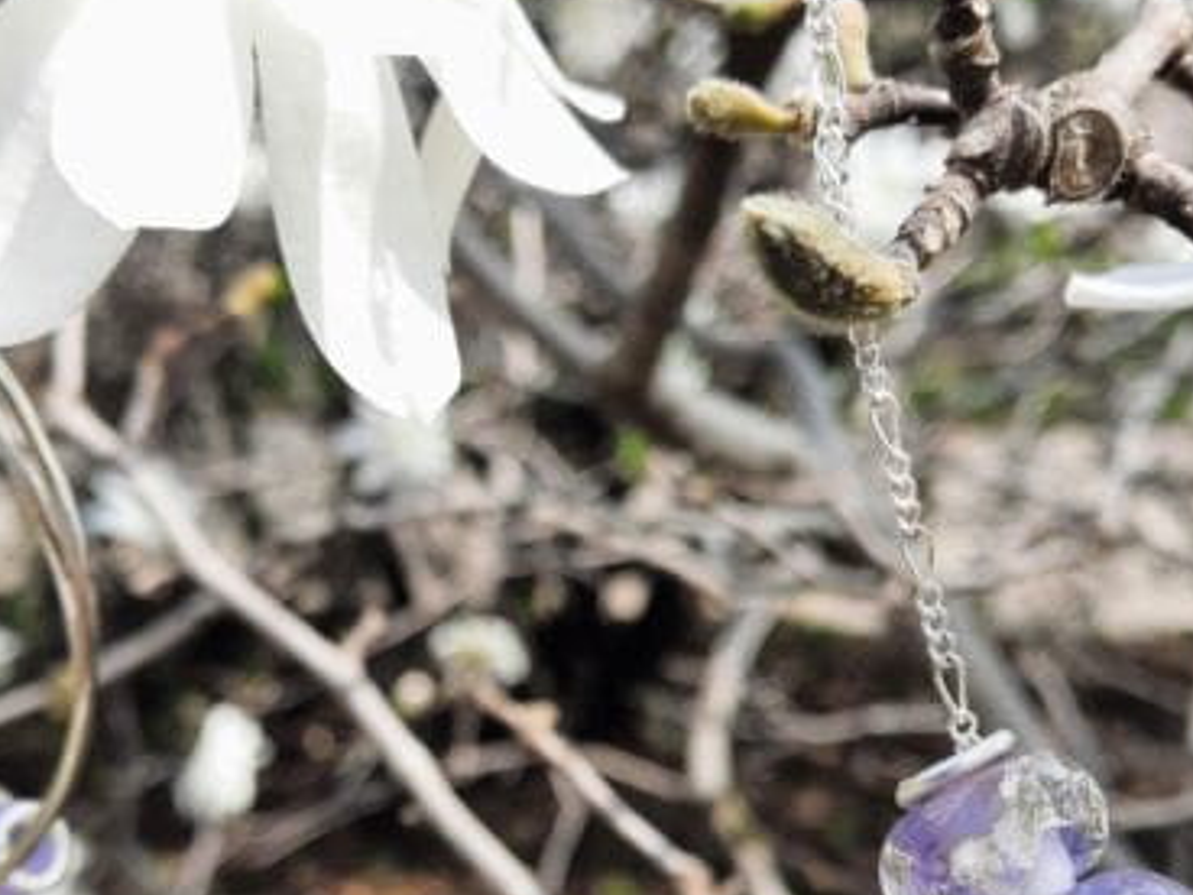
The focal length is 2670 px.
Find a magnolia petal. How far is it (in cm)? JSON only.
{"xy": [354, 222], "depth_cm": 19.4}
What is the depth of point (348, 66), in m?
0.194
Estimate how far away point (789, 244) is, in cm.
15.5
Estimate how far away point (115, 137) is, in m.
0.181
